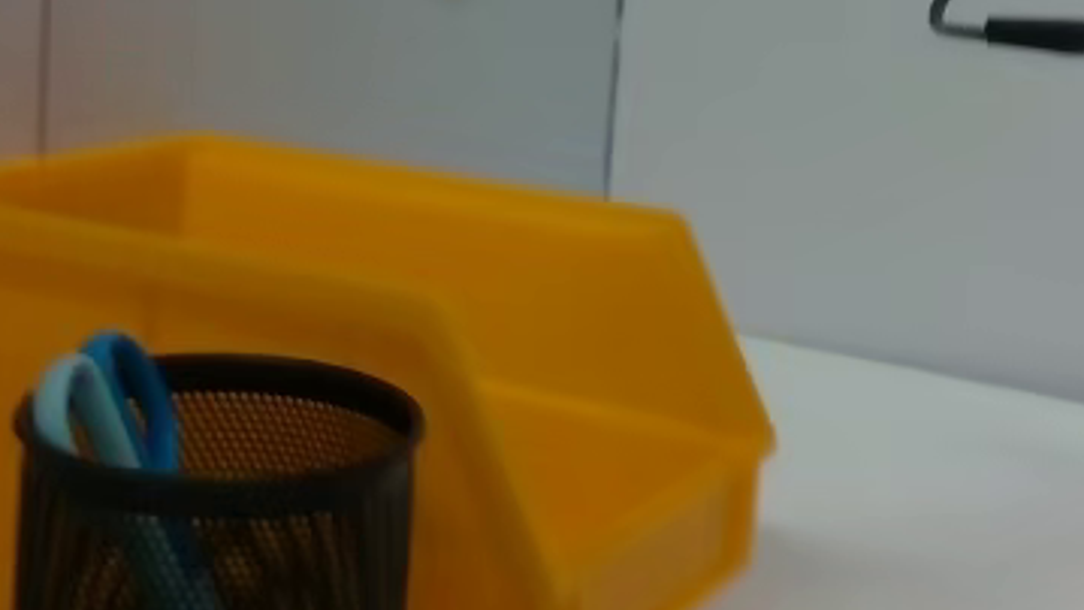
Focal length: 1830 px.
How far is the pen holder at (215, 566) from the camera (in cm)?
35.5
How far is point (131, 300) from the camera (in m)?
0.46
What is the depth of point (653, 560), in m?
0.47
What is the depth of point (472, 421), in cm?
41.3
